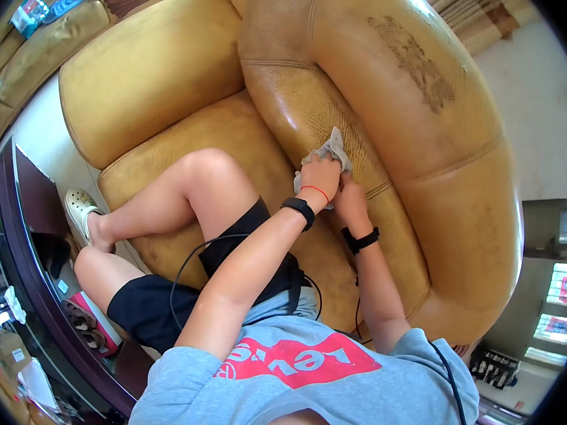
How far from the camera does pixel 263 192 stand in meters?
0.630

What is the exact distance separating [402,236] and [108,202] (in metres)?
0.861

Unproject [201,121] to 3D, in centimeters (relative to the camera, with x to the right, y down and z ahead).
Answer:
(-24.0, -26.9, 56.6)

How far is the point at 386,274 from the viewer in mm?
404

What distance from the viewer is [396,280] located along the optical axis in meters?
0.598

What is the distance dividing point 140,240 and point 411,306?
0.875 m

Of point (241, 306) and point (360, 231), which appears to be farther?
point (360, 231)

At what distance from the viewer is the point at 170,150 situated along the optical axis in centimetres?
52.9

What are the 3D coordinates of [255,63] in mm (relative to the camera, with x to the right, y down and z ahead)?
(-71, -404, 485)

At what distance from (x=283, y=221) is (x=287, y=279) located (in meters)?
0.197

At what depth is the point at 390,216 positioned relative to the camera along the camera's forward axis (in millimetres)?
539

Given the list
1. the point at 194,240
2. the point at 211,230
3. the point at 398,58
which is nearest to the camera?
the point at 398,58

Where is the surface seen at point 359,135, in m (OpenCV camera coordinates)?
(0.195, -0.194, 0.503)

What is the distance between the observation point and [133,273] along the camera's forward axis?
1.343ft

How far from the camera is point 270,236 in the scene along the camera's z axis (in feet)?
1.159

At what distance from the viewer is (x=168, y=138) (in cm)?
52.7

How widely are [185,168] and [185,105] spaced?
0.819ft

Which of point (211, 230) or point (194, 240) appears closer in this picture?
point (211, 230)

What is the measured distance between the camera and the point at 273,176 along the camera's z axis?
62.8 centimetres

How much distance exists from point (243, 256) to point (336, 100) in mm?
425

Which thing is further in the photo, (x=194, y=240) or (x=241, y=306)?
(x=194, y=240)

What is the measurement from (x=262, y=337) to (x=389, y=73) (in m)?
0.533

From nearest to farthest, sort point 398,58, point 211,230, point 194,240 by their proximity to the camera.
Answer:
point 398,58, point 211,230, point 194,240
